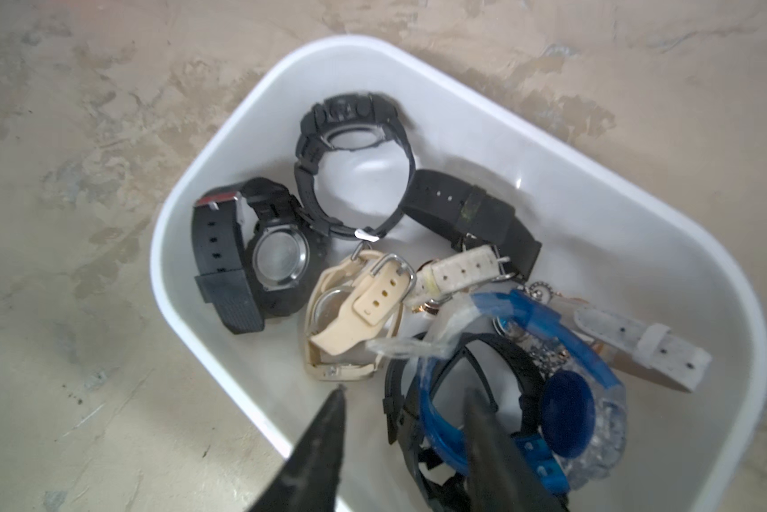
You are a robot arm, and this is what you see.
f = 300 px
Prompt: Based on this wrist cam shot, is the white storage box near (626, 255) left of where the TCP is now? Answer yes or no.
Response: No

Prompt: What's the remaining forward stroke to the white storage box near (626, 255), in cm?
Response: 6.9 cm

